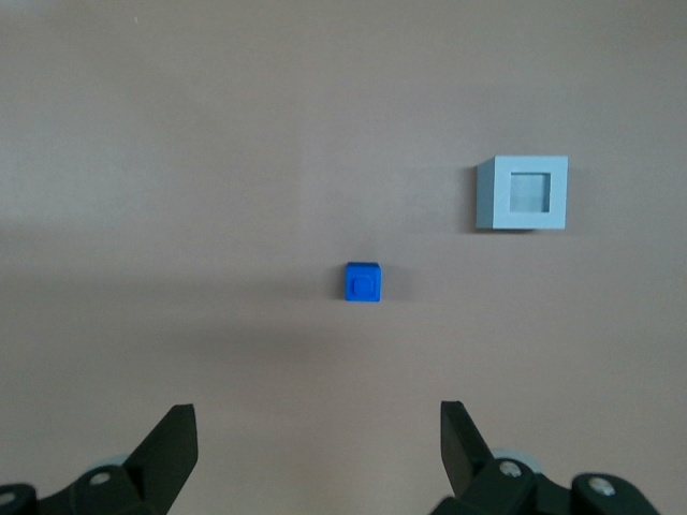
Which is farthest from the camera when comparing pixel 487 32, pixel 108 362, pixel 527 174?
pixel 108 362

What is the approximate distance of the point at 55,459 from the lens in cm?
63.6

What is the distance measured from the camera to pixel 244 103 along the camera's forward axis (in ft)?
1.943

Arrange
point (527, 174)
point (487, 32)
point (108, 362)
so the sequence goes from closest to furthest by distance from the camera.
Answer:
point (527, 174), point (487, 32), point (108, 362)

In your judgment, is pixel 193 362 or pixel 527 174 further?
pixel 193 362

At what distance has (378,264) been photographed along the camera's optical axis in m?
0.573

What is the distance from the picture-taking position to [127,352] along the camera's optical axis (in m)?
0.621

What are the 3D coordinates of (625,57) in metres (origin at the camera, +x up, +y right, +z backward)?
(0.283, 0.389, -0.576)

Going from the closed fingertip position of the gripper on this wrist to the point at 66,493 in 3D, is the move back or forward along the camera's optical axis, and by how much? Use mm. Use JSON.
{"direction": "back", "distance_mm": 57}

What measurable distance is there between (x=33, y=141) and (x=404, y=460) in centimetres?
72.9

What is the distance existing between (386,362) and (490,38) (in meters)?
0.487

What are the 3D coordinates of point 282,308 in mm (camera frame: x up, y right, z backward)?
(-74, -96, -610)

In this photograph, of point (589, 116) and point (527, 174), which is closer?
point (527, 174)

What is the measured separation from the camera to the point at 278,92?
1.936 ft

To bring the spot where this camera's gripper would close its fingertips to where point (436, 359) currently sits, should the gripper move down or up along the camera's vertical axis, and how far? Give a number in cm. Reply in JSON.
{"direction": "down", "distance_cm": 9.7}

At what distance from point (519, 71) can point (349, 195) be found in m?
0.297

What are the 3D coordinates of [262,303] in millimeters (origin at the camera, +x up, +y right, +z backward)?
(-66, -127, -611)

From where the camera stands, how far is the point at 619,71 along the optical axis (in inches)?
22.73

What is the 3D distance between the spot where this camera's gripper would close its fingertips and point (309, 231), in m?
0.458

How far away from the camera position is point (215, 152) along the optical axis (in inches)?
23.54

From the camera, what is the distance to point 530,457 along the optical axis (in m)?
0.617

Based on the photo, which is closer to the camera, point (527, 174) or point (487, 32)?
point (527, 174)

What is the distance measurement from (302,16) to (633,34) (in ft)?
1.530

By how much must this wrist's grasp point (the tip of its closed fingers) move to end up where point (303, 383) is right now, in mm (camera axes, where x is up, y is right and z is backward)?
(-134, -58, -462)

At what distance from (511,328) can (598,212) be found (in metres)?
0.208

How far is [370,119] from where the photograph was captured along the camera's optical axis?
589mm

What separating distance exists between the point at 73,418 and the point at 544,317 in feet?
2.391
